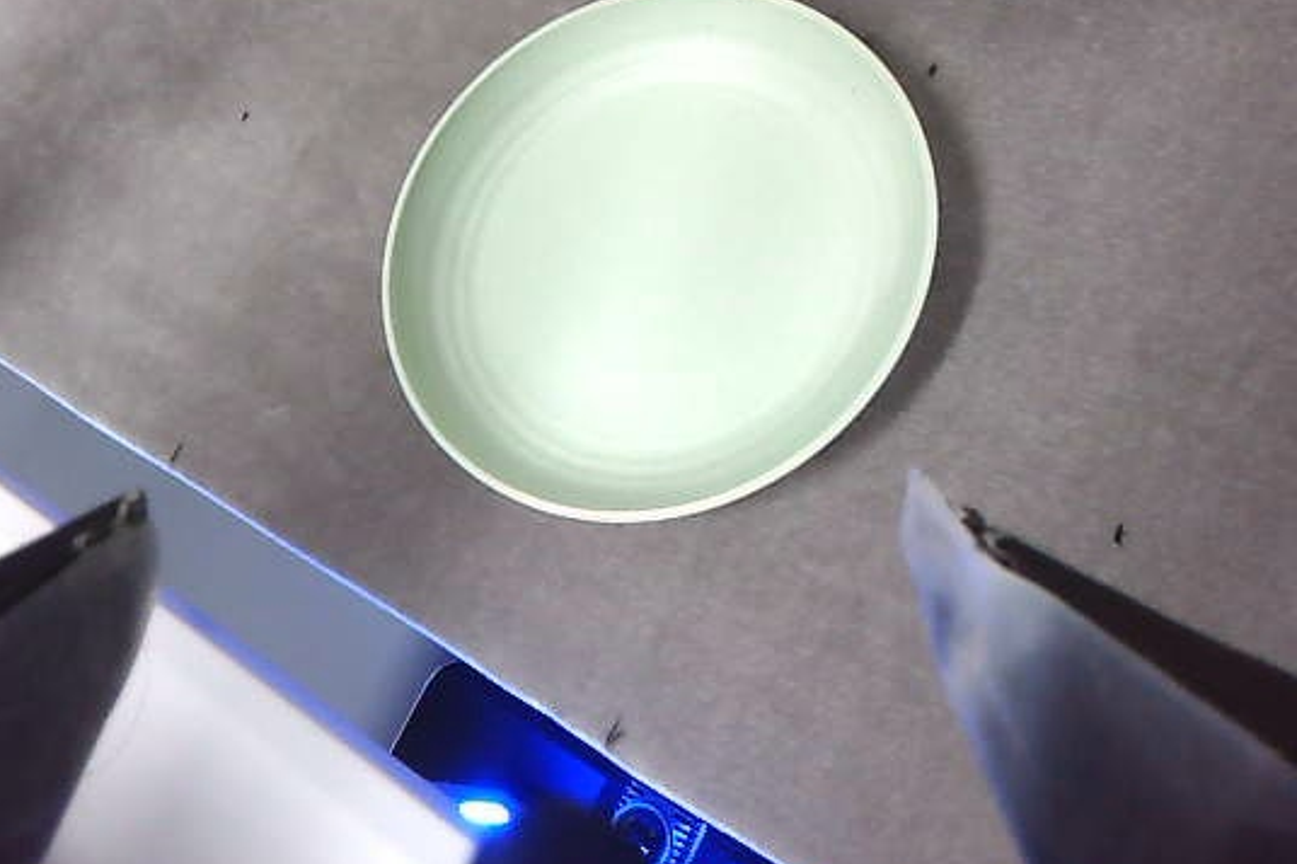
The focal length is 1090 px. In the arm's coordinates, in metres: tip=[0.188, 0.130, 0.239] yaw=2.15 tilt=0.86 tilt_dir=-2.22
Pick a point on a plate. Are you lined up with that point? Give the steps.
Plate: at (669, 252)
Going straight down, the gripper lands at: (810, 698)
Error right in the image ≈ -0.035 m
Error up in the image ≈ 0.153 m
Image right, in the arm's axes = (cos(yaw), sin(yaw)) = (cos(2.15), sin(2.15)) = (-0.547, 0.837)
Image up, in the arm's axes = (-sin(yaw), cos(yaw)) = (-0.837, -0.547)
Move = error right · image right + error up · image up = -0.035 · (-0.547, 0.837) + 0.153 · (-0.837, -0.547) = (-0.109, -0.113) m
New position = tip + move = (0.188, 0.130) + (-0.109, -0.113) = (0.079, 0.017) m
Distance to move = √((-0.109)² + (-0.113)²) = 0.157 m
Lined up (within 0.02 m)? 0.157 ≥ 0.02, so no
